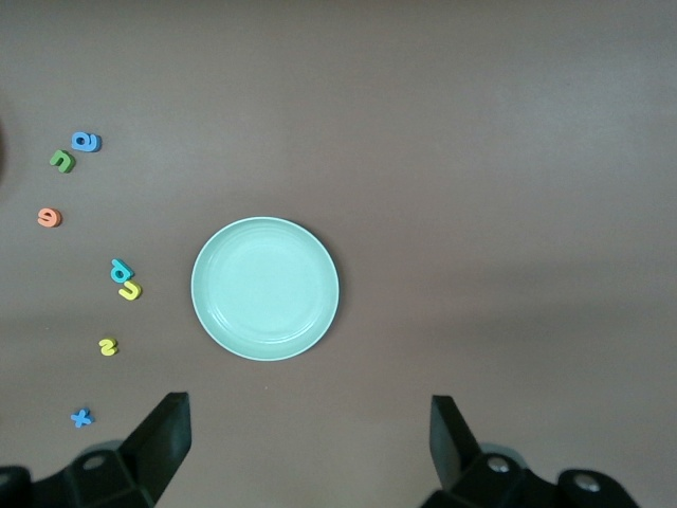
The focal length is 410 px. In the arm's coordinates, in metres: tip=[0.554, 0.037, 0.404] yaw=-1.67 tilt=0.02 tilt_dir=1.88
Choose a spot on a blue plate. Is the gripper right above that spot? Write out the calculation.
Blue plate: pixel (264, 285)
Going straight down, the gripper lands at: (336, 262)
Offset right in the picture ≈ -0.099 m
Offset up in the picture ≈ -0.030 m
Picture right, in the arm's axes = (cos(yaw), sin(yaw)) = (cos(-1.67), sin(-1.67)) = (-0.099, -0.995)
Picture up, in the arm's axes = (-sin(yaw), cos(yaw)) = (0.995, -0.099)
Move = offset right · picture right + offset up · picture up = -0.099 · (-0.099, -0.995) + (-0.030) · (0.995, -0.099) = (-0.020, 0.101) m
Goal = tip + move = (0.554, 0.037) + (-0.020, 0.101) = (0.534, 0.138) m
Length of the move = √((-0.020)² + 0.101²) = 0.103 m
Lined up (within 0.02 m)? 0.103 ≥ 0.02, so no
